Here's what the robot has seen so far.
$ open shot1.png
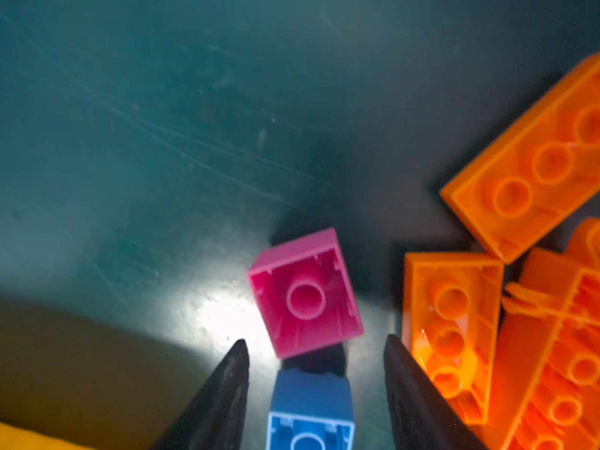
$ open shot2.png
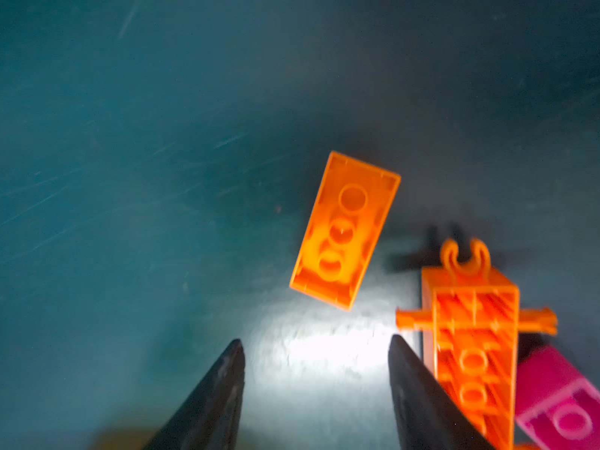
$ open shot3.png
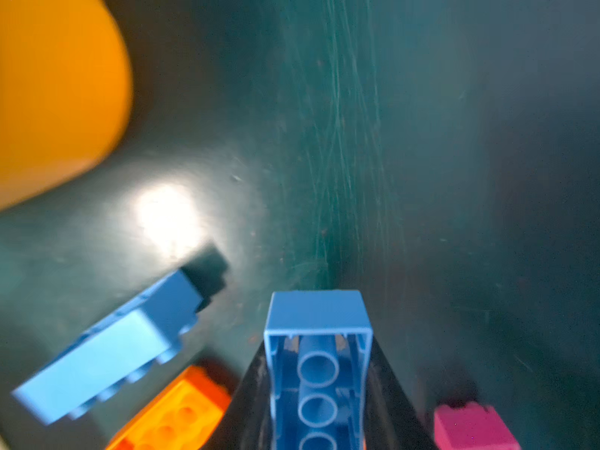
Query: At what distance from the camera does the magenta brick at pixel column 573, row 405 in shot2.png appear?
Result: 4.1 in.
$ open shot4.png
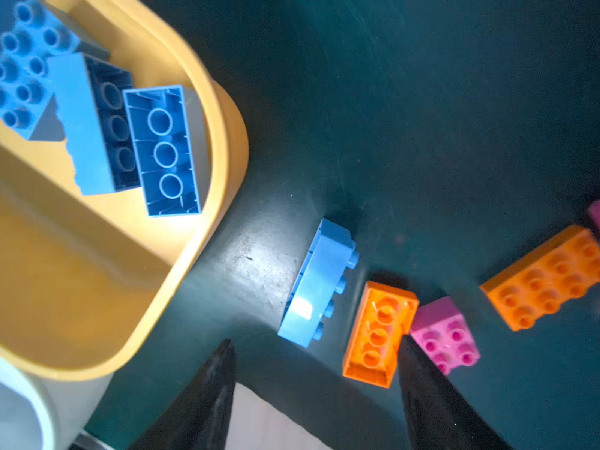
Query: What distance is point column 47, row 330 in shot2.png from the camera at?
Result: Maybe 7.4 in.
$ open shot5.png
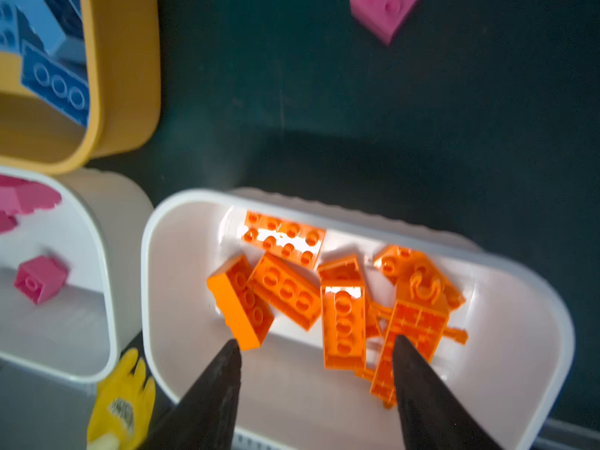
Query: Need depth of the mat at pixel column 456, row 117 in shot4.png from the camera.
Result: It's about 5.4 in away.
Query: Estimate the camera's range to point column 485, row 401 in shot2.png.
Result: 4.2 in from the camera.
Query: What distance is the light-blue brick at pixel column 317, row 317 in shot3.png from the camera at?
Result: Depth: 3.2 in.
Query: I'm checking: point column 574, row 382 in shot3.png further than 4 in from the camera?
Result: yes
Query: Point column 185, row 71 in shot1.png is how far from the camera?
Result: 3.7 in or so.
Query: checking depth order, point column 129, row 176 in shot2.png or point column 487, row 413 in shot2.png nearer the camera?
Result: Looks like point column 487, row 413 in shot2.png.
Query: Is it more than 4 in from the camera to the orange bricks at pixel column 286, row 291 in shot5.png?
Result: yes
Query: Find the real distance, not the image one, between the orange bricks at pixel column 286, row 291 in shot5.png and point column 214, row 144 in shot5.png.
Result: 4.8 in
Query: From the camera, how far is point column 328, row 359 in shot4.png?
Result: The camera is 7.5 in from point column 328, row 359 in shot4.png.
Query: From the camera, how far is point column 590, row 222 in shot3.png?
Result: That's 4.6 in.
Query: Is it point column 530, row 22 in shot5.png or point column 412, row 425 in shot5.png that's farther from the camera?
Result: Point column 530, row 22 in shot5.png is deeper.
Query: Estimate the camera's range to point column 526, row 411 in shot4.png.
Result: I'd estimate 7.2 in.
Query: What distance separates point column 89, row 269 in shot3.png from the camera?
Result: I'd estimate 5.0 in.
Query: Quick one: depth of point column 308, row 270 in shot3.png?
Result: It's roughly 5.1 in from the lens.
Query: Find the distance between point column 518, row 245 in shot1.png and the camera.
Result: It's 3.4 in away.
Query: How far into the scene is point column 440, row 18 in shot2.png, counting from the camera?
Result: About 3.8 in from the camera.
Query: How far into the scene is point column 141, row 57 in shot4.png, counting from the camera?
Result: Estimated at 5.7 in.
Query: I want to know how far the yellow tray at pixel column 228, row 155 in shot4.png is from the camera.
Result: About 3.6 in.
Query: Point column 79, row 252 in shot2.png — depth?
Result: It's about 6.5 in away.
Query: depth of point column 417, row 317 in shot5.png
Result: 6.4 in, roughly.
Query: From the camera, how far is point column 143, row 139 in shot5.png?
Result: 7.6 in from the camera.
